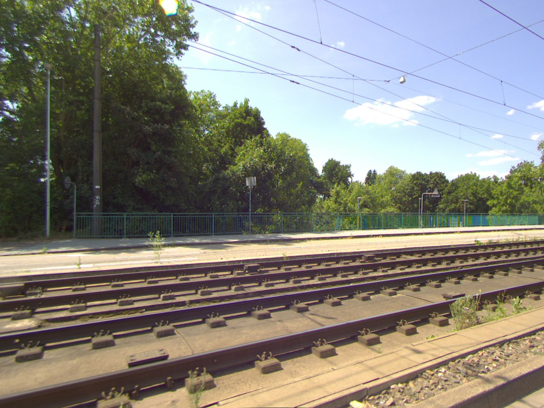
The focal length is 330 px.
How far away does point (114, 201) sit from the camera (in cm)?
2056

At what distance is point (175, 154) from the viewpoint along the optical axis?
21.1m

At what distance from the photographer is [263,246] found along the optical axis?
13923mm

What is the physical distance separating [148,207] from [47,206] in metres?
5.00

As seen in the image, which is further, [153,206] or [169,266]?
[153,206]

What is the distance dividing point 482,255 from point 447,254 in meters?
1.53

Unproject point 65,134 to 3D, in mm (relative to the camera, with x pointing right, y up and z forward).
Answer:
(-14353, 4651, 23823)

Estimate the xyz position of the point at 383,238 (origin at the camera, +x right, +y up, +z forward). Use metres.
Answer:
(5.90, -1.78, 17.56)

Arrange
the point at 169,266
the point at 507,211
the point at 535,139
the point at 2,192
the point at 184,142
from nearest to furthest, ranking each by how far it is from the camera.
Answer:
1. the point at 169,266
2. the point at 2,192
3. the point at 184,142
4. the point at 507,211
5. the point at 535,139

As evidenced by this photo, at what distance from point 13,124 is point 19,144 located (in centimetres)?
114

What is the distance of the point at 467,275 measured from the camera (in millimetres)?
7325

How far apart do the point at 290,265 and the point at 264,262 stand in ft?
2.33

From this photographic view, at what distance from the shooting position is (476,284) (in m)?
6.63

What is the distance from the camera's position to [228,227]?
74.6 feet

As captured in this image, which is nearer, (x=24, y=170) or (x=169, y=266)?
(x=169, y=266)

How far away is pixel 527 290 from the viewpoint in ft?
19.2

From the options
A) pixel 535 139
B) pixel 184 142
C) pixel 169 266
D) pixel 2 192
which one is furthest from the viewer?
pixel 535 139

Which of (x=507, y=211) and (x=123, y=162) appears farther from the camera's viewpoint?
(x=507, y=211)

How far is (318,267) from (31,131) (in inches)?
787

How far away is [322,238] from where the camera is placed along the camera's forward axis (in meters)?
17.7

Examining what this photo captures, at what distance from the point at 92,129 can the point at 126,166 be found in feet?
10.00

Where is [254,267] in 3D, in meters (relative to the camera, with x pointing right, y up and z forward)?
(-0.43, -1.52, 8.41)

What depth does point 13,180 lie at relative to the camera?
18.3 meters
